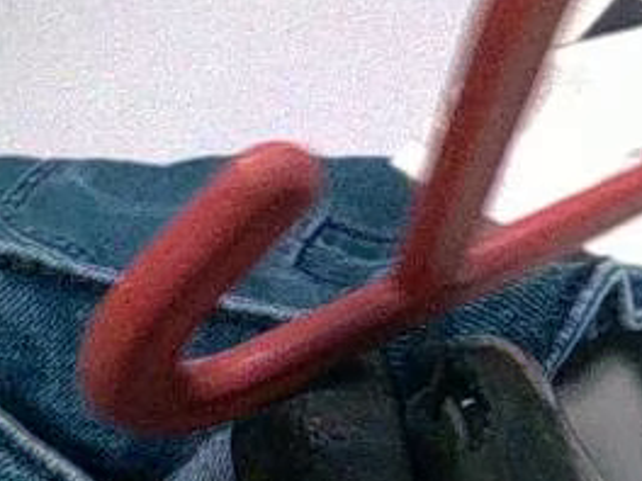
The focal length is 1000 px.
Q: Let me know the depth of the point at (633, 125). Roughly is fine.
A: 20 centimeters
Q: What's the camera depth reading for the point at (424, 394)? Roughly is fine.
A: 8 centimeters
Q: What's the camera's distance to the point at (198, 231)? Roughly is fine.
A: 7 centimeters
